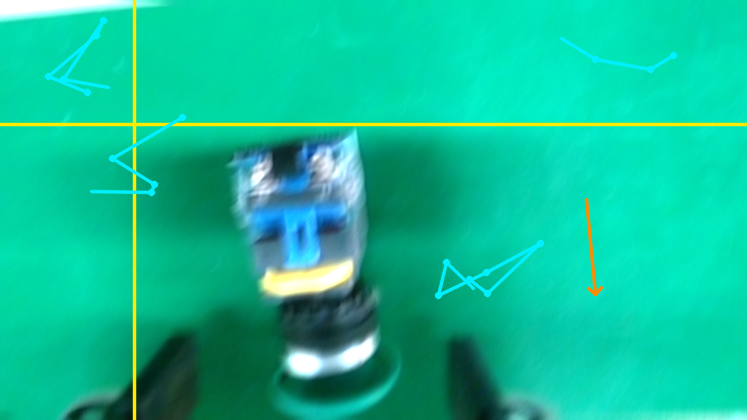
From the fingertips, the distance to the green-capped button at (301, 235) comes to 4.8 cm.
